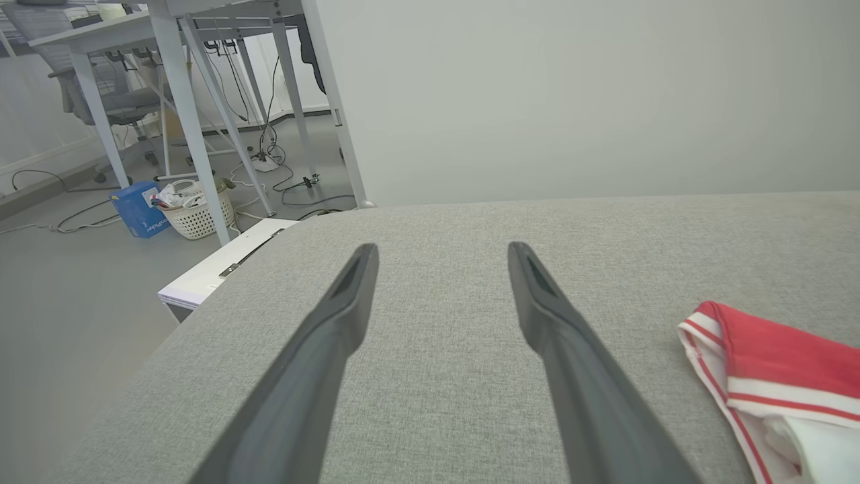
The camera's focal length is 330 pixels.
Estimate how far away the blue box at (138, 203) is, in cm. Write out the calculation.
True size ≈ 21.9 cm
Edges: (131, 186), (152, 235)
Size in pixels = √((152 - 131)² + (235 - 186)²) = 53 px
Distance = focal length · true size / size in pixels = 330 · 21.9 / 53 = 136.4 cm
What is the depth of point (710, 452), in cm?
16.5
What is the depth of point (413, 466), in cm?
18.6
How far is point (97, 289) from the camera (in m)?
1.14
